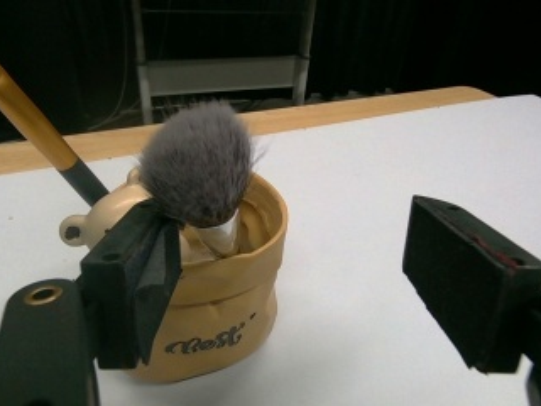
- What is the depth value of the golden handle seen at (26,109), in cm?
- Around 9.1 centimeters.
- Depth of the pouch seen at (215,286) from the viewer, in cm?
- Around 13.6 centimeters.
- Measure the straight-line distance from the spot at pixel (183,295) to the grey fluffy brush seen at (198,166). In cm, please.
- Around 7.2 centimeters.
